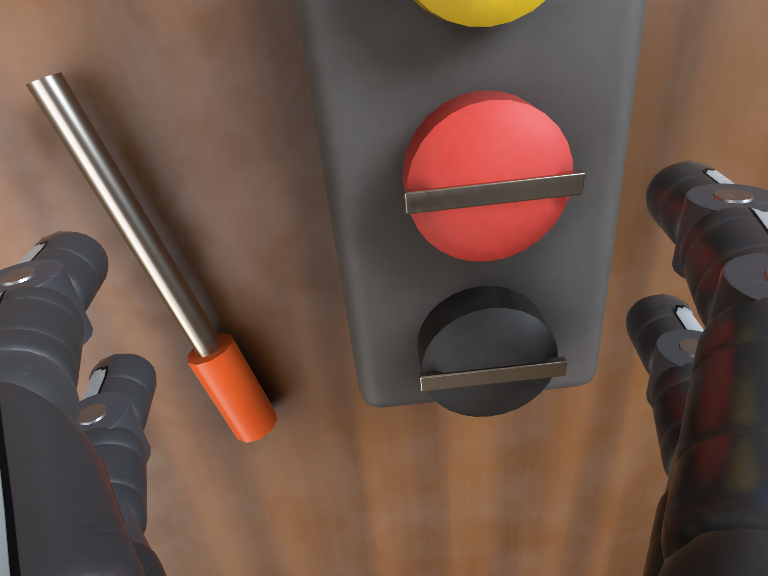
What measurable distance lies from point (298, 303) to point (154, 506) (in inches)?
6.49

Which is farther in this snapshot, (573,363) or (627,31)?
(573,363)

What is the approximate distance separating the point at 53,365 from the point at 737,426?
91mm

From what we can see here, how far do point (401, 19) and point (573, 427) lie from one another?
0.768 feet

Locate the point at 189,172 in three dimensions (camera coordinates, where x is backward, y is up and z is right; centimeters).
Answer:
(-20.5, 4.6, -7.7)

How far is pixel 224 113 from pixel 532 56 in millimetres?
116

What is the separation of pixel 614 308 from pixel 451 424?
102mm

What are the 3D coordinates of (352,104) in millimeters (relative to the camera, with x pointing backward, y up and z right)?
(-138, 49, -8)

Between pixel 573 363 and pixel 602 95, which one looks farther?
pixel 573 363

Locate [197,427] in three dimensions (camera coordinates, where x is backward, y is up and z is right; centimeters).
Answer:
(-27.2, -7.3, -9.8)

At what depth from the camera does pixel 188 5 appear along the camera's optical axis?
0.579 feet

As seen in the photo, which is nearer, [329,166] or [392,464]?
[329,166]

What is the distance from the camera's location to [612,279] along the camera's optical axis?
0.239 meters

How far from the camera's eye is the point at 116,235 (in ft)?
0.711

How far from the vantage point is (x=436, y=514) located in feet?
1.037

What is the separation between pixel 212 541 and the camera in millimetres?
319

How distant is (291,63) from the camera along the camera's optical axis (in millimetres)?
187

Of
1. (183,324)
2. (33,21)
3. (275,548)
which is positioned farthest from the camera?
(275,548)

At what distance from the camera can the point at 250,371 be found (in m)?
0.244

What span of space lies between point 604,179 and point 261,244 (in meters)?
0.137

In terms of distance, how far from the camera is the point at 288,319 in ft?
0.792

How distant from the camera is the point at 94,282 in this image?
0.118 meters

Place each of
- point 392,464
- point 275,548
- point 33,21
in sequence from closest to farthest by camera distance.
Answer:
point 33,21, point 392,464, point 275,548
